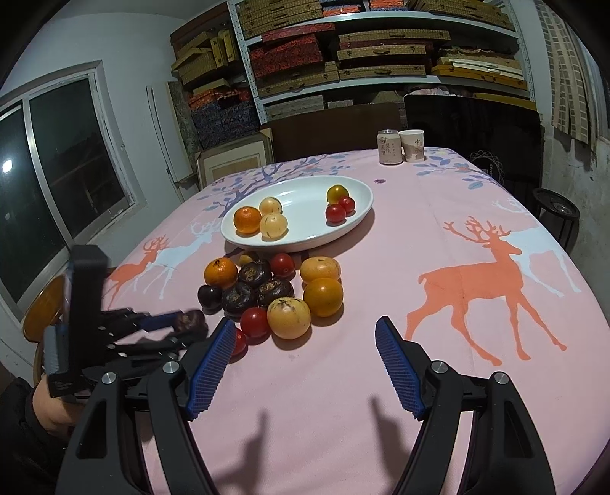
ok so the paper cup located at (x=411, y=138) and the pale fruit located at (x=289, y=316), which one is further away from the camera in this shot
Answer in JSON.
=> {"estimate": "paper cup"}
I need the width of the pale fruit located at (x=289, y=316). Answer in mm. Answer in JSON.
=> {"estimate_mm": 38}
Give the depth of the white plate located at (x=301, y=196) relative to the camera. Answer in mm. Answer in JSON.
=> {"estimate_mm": 464}
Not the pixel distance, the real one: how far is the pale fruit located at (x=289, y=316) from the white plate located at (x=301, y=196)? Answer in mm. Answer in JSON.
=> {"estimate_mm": 323}
